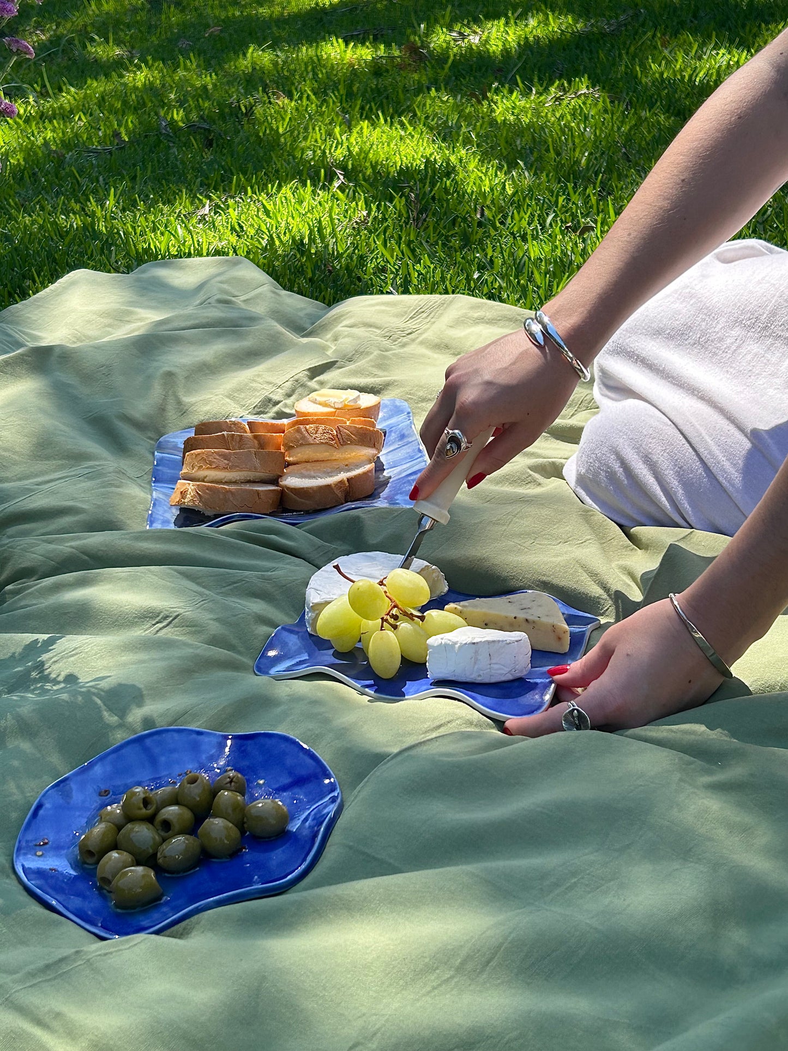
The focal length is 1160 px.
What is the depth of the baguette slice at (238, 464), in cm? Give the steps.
Edges: (182, 465), (284, 465)
Actual size: about 9.4 cm
Size in the image = 284 - 182 = 102 px
Distance = focal length * actual size / size in the image = 1160 * 9.4 / 102 = 106.9 cm
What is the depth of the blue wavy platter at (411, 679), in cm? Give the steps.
Edges: (253, 668), (587, 645)
Actual size: about 23.3 cm
Size in the image = sqrt((587 - 253)^2 + (668 - 645)^2) = 335 px
Distance = focal length * actual size / size in the image = 1160 * 23.3 / 335 = 80.7 cm
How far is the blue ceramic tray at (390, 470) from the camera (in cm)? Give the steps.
Edges: (152, 488), (424, 449)
Actual size: about 26.5 cm
Size in the image = sqrt((424 - 152)^2 + (488 - 449)^2) = 275 px
Distance = focal length * actual size / size in the image = 1160 * 26.5 / 275 = 111.8 cm
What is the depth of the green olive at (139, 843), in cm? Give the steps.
Edges: (120, 830), (155, 858)
Actual size: about 2.4 cm
Size in the image = sqrt((155 - 120)^2 + (858 - 830)^2) = 45 px
Distance = focal length * actual size / size in the image = 1160 * 2.4 / 45 = 61.9 cm
